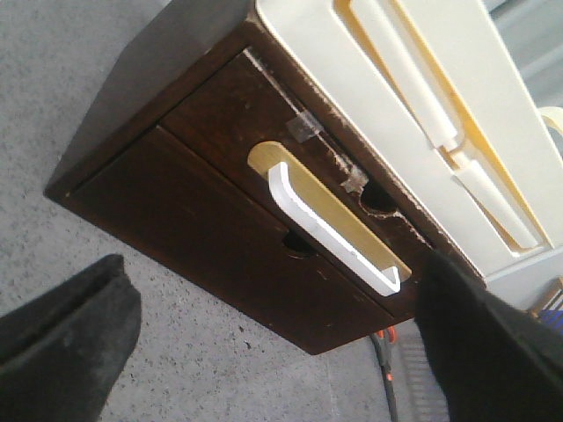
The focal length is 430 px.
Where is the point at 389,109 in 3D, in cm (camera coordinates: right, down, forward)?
(7.0, -5.4, 28.4)

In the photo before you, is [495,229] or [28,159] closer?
[28,159]

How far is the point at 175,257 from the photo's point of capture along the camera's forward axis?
0.369 metres

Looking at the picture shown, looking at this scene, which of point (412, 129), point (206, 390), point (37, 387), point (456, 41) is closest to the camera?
point (37, 387)

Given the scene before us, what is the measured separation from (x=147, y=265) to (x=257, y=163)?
0.142 meters

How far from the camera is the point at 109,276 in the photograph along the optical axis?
93 millimetres

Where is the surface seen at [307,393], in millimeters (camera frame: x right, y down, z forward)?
(26, 211, 453)

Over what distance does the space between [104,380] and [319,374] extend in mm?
437

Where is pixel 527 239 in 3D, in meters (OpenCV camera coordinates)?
(0.210, 0.041, 0.374)

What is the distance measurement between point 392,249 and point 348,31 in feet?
0.622

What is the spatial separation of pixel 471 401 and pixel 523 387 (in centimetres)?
1.6

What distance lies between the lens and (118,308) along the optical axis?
9.5 cm

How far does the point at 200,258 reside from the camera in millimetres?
371

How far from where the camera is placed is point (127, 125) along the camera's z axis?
0.930 ft

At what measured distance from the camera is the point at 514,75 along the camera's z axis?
27.5 cm

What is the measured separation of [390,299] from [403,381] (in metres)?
0.317

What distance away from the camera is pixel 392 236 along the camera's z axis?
0.357 meters

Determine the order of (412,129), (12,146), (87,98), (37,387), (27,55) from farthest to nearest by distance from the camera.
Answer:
1. (87,98)
2. (27,55)
3. (12,146)
4. (412,129)
5. (37,387)

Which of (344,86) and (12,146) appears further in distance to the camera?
(12,146)

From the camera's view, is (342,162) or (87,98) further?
(87,98)

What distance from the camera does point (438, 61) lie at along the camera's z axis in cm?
26.8

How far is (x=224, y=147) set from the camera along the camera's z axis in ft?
0.961

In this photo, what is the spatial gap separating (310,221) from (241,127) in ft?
0.262
